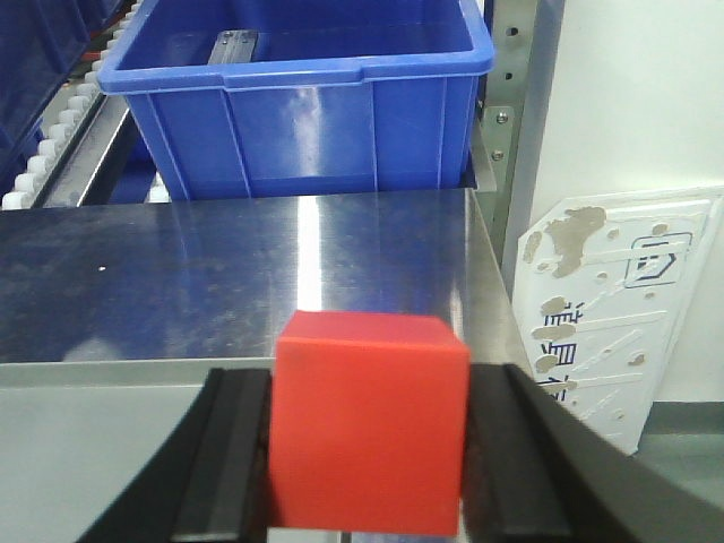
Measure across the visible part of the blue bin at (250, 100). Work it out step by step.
Actual size: about 31.8 cm
Opposite edges: (128, 100), (474, 100)
Size in pixels = 474 - 128 = 346 px
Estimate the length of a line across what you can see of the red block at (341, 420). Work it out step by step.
Actual size: about 3.2 cm
Opposite edges: (272, 416), (464, 428)
Size in pixels = sqrt((464 - 272)^2 + (428 - 416)^2) = 192 px
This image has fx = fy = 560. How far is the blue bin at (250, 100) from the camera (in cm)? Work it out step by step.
Depth = focal length * actual size / size in pixels = 560 * 31.8 / 346 = 51.5 cm
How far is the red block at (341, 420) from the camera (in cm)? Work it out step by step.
Depth = focal length * actual size / size in pixels = 560 * 3.2 / 192 = 9.3 cm
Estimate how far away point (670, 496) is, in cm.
7.1
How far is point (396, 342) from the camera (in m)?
0.10
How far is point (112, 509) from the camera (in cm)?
7.2
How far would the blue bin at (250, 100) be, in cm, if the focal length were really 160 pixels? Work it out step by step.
Depth = focal length * actual size / size in pixels = 160 * 31.8 / 346 = 14.7 cm
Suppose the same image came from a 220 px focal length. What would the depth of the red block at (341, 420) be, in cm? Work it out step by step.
Depth = focal length * actual size / size in pixels = 220 * 3.2 / 192 = 3.7 cm
